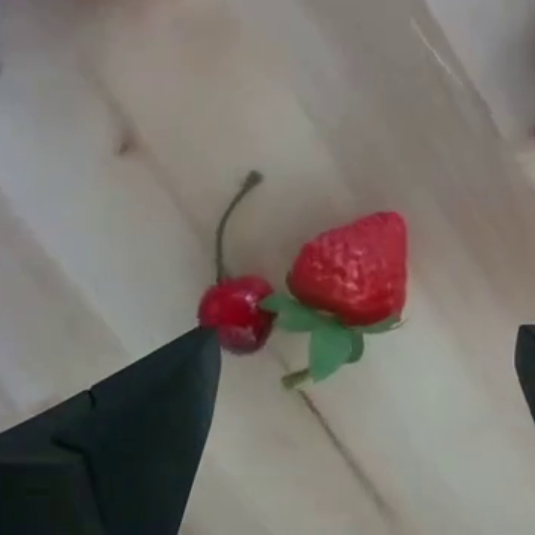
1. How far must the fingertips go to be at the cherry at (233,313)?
4.6 centimetres
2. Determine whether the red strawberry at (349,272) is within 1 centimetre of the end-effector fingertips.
no
